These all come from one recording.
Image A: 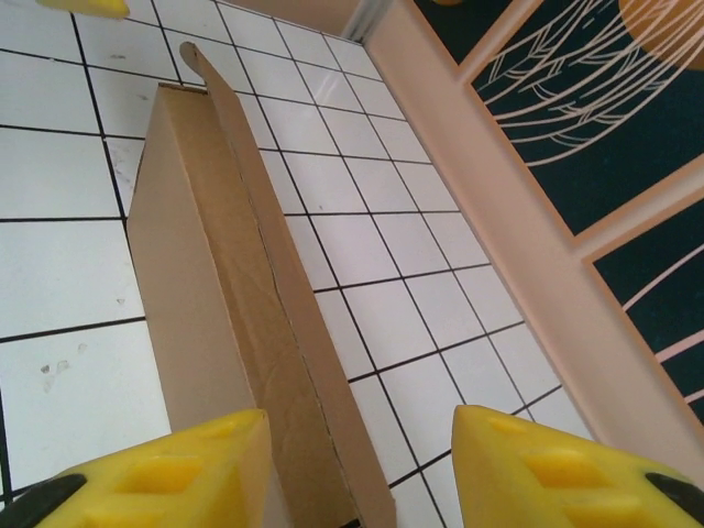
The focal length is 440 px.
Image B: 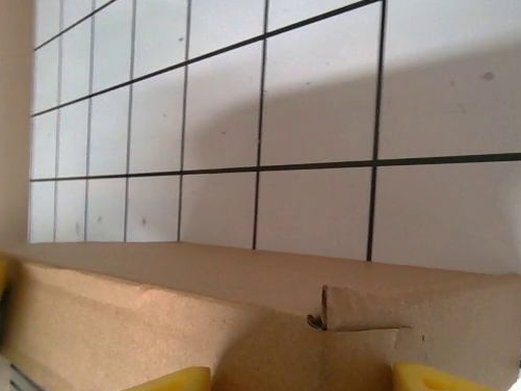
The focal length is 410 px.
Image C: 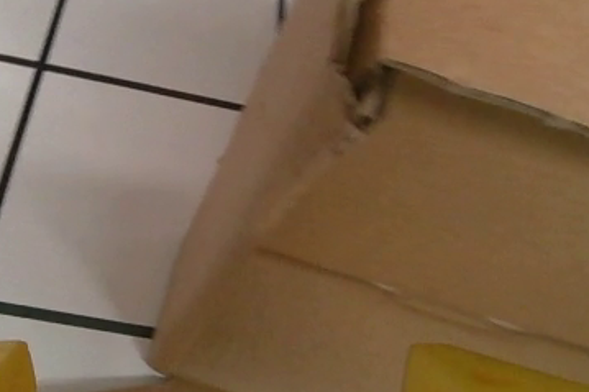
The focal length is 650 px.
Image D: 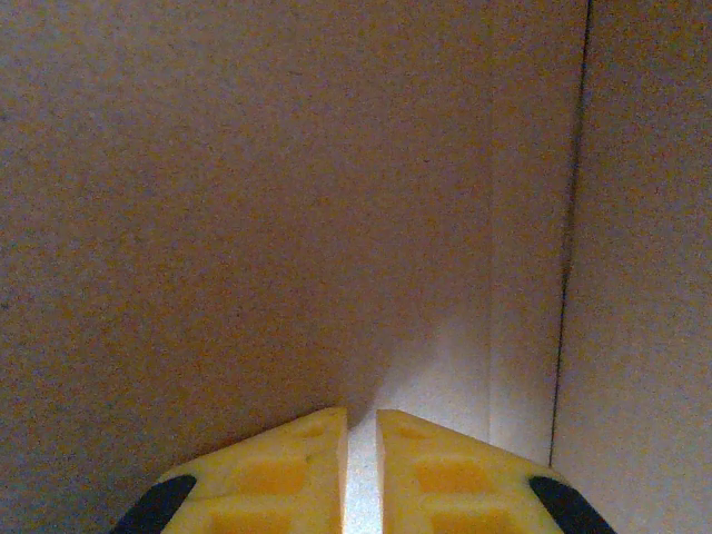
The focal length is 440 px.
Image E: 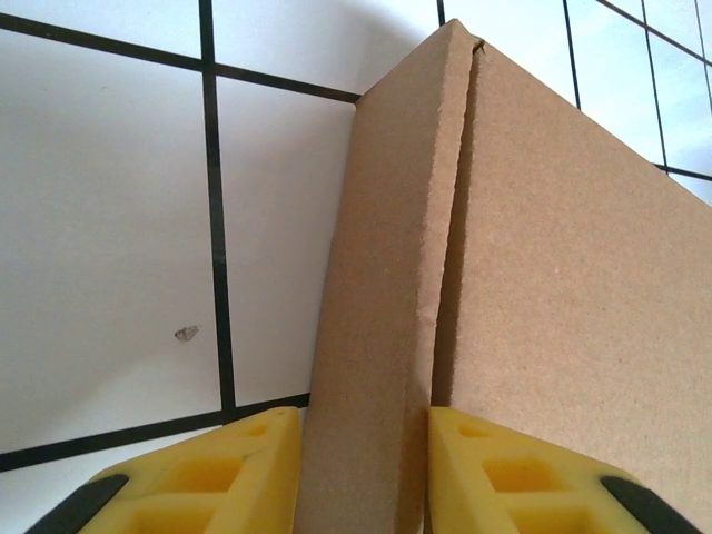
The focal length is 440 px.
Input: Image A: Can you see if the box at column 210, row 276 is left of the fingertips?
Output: Yep.
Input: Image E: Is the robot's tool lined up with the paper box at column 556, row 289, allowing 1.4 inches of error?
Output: Nope.
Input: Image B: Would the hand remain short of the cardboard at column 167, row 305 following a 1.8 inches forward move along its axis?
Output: Nope.
